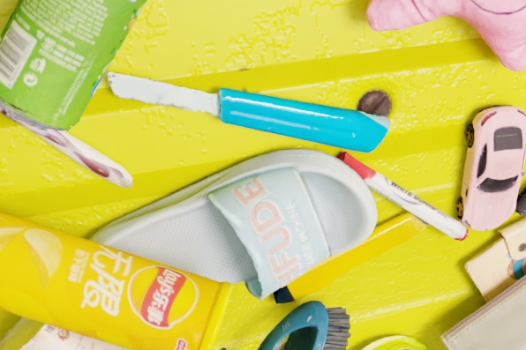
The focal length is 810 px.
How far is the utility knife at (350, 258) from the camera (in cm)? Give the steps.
Edge pixels: (275, 299), (418, 218)
Physical size across the line of sight ≈ 14.7 cm
Size in the image = √((418 - 275)² + (299 - 218)²) = 164 px
Depth = focal length · physical size / size in the image = 810 · 14.7 / 164 = 72.6 cm
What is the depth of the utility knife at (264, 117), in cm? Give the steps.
Edge pixels: (111, 91), (386, 135)
Physical size across the line of sight ≈ 21.5 cm
Size in the image = √((386 - 111)² + (135 - 91)²) = 278 px
Depth = focal length · physical size / size in the image = 810 · 21.5 / 278 = 62.6 cm
